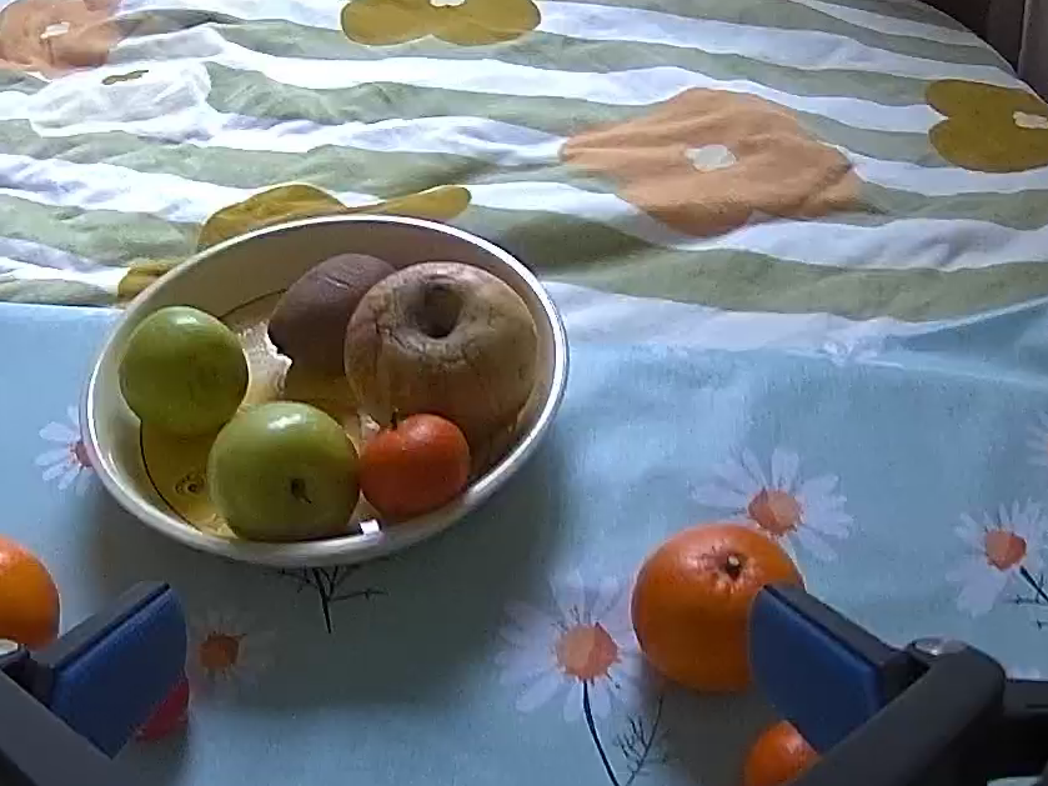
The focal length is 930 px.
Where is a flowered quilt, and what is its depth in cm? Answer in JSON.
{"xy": [721, 159], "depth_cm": 86.8}
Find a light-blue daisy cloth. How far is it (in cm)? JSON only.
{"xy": [971, 480], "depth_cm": 35.1}
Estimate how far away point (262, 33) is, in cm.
112.4
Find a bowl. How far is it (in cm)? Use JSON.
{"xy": [235, 278], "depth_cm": 44.3}
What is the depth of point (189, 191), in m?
0.91
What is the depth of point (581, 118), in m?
0.95
